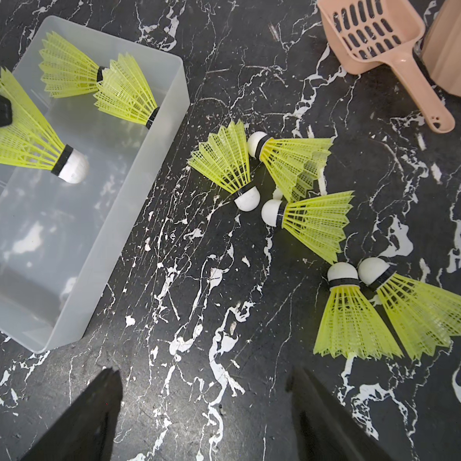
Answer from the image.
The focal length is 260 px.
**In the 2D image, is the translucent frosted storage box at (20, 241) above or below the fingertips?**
Above

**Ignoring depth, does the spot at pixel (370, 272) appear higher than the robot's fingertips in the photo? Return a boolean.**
True

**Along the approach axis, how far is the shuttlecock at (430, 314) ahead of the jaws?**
About 9.6 centimeters

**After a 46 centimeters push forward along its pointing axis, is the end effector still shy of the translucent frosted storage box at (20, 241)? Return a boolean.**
False

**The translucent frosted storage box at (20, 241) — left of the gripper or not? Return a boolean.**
True

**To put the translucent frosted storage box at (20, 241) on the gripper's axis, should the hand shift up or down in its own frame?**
Down

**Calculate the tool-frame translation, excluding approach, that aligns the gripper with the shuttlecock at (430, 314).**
17.8 centimeters right / 5.8 centimeters down

